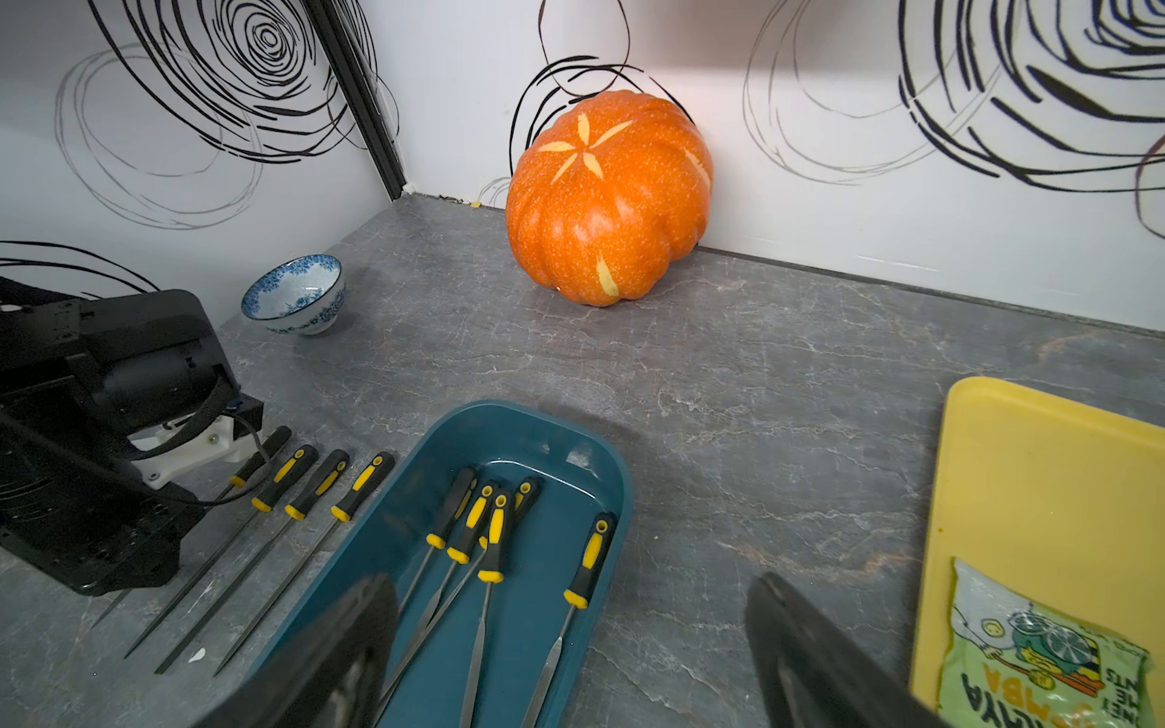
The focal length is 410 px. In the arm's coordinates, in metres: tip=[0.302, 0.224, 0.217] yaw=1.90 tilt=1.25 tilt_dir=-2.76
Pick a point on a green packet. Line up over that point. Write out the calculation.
Green packet: pixel (1033, 671)
Going straight down, the gripper lands at: (627, 718)
Error right in the picture ~ 0.224 m
Error up in the picture ~ 0.016 m
Picture right, in the arm's axes = (cos(yaw), sin(yaw)) = (cos(1.90), sin(1.90)) = (-0.323, 0.946)
Picture up, in the arm's axes = (-sin(yaw), cos(yaw)) = (-0.946, -0.323)
Move = error right * picture right + error up * picture up = 0.224 * (-0.323, 0.946) + 0.016 * (-0.946, -0.323) = (-0.087, 0.207) m
Target = tip + move = (0.302, 0.224) + (-0.087, 0.207) = (0.215, 0.431) m
Distance to move = sqrt((-0.087)**2 + 0.207**2) = 0.225 m
Lined up before the move (within 0.02 m)? 0.225 >= 0.02, so no
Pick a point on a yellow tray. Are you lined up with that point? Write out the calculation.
Yellow tray: pixel (1050, 476)
Going straight down, the gripper lands at: (627, 718)
Error right in the picture ~ 0.312 m
Error up in the picture ~ 0.122 m
Picture right, in the arm's axes = (cos(yaw), sin(yaw)) = (cos(1.90), sin(1.90)) = (-0.323, 0.946)
Picture up, in the arm's axes = (-sin(yaw), cos(yaw)) = (-0.946, -0.323)
Move = error right * picture right + error up * picture up = 0.312 * (-0.323, 0.946) + 0.122 * (-0.946, -0.323) = (-0.216, 0.256) m
Target = tip + move = (0.302, 0.224) + (-0.216, 0.256) = (0.086, 0.480) m
Distance to move = sqrt((-0.216)**2 + 0.256**2) = 0.335 m
Lined up (within 0.02 m)? 0.335 >= 0.02, so no
